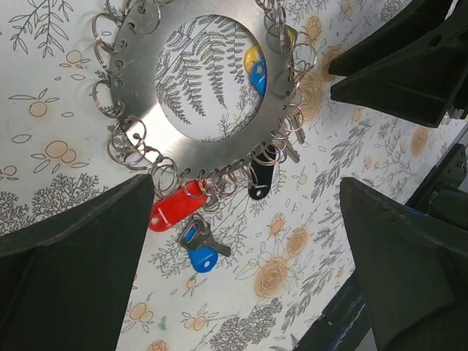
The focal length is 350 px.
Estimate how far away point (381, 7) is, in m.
0.336
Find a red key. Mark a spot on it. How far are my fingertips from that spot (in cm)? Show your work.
Where the fingertips would meet: pixel (245, 184), depth ≈ 14.9 cm
Red key: pixel (171, 209), depth ≈ 24.2 cm
Forward = object depth − fingertip depth = 24.2 − 14.9 = 9.3 cm
Right of the fingertips ≈ -5.2 cm
Down from the fingertips ≈ 2.9 cm
Total distance = √(forward² + right² + down²) = √(9.3² + (-5.2)² + 2.9²) = 11.0 cm
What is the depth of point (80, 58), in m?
0.190
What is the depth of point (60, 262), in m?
0.078
